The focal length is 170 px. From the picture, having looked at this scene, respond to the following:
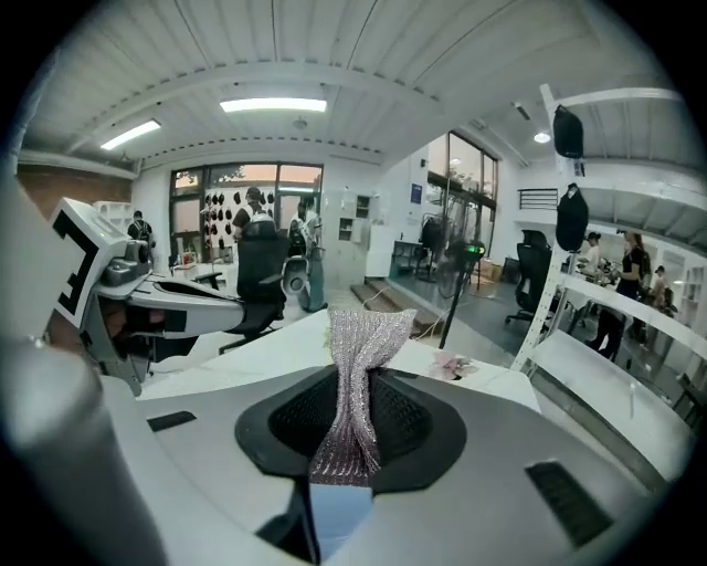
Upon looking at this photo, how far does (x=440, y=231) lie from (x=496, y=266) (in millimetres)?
1861

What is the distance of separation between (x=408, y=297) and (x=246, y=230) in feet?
7.167

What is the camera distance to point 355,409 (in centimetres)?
9.2

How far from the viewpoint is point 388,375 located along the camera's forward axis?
0.293 ft

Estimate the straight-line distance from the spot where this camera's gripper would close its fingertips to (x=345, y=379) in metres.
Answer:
0.012

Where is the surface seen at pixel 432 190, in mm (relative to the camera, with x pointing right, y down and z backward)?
(1893, -2315, -3517)

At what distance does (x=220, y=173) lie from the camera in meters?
2.326

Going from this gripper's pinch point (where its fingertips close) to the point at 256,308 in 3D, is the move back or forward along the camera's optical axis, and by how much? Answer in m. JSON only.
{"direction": "forward", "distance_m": 1.047}

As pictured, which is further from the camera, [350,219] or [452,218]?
[452,218]

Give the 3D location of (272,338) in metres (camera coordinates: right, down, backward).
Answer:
(-0.223, 0.144, -0.415)

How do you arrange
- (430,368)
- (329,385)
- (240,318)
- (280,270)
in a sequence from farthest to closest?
(280,270) → (430,368) → (240,318) → (329,385)

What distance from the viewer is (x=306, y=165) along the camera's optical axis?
2.791 metres

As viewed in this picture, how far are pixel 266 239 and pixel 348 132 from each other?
7.968 ft

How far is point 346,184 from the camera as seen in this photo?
2.956 metres

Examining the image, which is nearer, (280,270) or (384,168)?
(280,270)

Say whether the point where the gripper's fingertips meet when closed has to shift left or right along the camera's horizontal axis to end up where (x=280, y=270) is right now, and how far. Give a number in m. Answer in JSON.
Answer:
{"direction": "left", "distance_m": 0.614}

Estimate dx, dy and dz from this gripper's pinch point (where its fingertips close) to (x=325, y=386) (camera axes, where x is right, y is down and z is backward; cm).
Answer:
(-0.9, 0.3, 2.2)

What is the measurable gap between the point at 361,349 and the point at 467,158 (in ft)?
19.324

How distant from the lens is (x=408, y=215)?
3.422m

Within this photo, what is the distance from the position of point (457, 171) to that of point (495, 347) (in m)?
4.586

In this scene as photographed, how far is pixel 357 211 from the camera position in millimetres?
2847

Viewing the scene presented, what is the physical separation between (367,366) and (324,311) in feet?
1.732

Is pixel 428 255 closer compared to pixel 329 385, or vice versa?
pixel 329 385

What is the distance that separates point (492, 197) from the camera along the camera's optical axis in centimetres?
395.6

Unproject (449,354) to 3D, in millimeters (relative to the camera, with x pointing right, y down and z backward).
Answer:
(197, 142, -306)

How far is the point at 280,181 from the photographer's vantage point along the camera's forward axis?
2.784m

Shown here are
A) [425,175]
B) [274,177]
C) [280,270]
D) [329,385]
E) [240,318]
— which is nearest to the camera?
[329,385]
